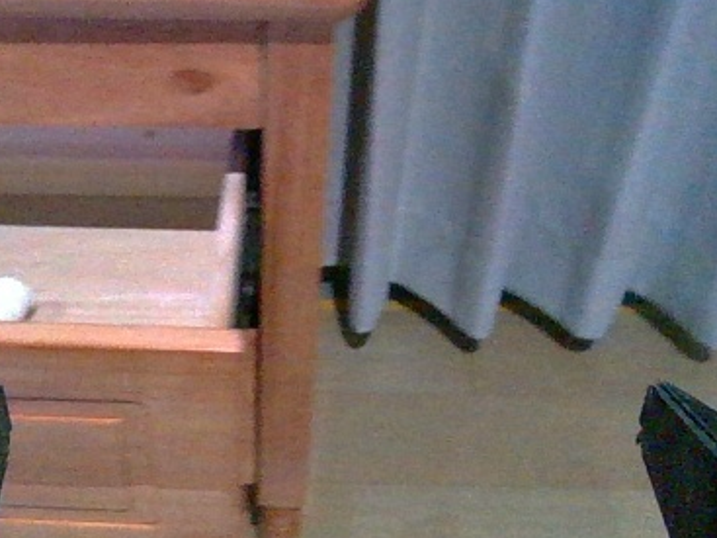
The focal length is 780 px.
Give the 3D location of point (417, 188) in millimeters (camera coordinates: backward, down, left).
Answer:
(-891, -91, -64)

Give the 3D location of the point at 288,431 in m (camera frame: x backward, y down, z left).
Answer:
(-0.534, 0.110, 0.049)

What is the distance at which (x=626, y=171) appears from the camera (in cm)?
83.7

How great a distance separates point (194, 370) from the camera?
337mm

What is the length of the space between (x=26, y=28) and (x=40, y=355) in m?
0.178

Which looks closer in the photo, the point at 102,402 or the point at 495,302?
the point at 102,402

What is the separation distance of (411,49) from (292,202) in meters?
0.403

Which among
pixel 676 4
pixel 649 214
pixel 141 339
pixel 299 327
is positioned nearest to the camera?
pixel 141 339

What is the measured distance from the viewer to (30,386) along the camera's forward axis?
1.084 ft

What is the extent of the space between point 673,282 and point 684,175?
0.142 metres

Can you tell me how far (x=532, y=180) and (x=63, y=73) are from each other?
59.5cm

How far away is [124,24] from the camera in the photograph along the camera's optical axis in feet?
1.276

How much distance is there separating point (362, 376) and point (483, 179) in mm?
264

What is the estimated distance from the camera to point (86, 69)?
1.320 feet

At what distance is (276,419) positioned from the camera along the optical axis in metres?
0.528

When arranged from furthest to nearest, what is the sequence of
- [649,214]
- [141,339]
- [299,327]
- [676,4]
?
1. [649,214]
2. [676,4]
3. [299,327]
4. [141,339]

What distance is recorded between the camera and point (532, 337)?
100.4 centimetres

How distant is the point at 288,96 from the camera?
408 mm

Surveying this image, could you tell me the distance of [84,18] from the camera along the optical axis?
38.3 cm

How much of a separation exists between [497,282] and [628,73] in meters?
0.267

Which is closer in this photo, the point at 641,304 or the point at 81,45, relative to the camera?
the point at 81,45

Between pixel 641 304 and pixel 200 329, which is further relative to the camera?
pixel 641 304

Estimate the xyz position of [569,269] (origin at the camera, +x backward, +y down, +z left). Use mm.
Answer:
(-933, -1, -239)
